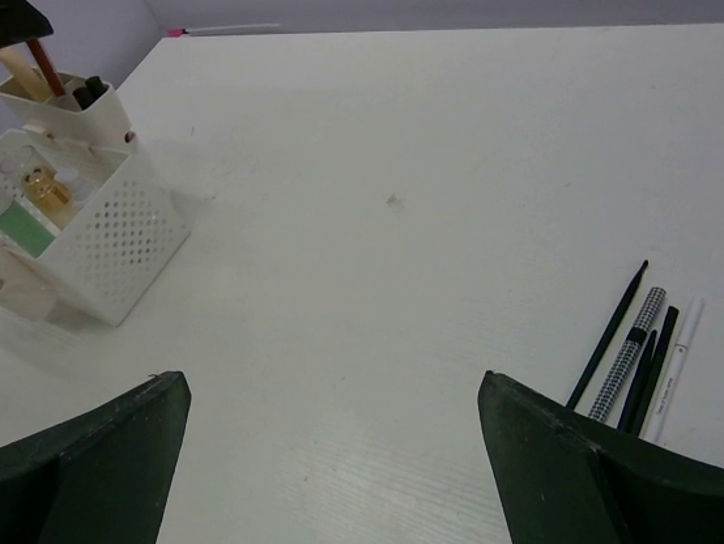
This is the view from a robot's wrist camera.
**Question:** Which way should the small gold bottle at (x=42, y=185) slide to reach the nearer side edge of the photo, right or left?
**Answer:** left

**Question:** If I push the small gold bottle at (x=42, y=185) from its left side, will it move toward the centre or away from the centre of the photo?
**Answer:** toward the centre

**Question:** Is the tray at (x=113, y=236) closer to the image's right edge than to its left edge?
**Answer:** no

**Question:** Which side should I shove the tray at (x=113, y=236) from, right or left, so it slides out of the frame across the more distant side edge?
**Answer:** left

